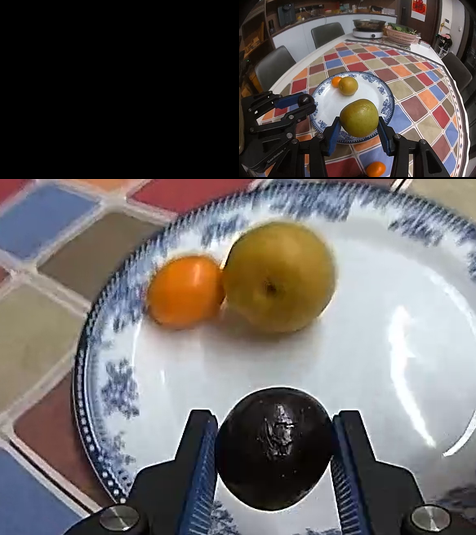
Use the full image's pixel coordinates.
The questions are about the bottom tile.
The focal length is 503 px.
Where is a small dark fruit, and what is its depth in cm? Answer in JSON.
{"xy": [276, 460], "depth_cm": 10.0}
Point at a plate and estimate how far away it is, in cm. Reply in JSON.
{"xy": [431, 234], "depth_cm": 25.8}
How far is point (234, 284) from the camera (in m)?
0.203
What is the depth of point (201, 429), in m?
0.107
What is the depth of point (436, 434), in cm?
18.6
